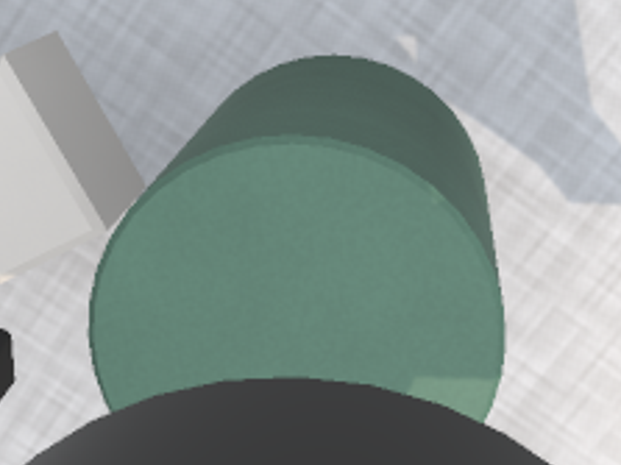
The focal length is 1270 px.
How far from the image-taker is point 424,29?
0.207 meters

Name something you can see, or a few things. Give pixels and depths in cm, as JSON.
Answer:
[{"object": "cylinder", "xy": [310, 249], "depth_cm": 15.2}]

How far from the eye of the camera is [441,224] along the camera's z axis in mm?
149

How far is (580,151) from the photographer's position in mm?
211

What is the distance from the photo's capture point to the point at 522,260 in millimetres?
217
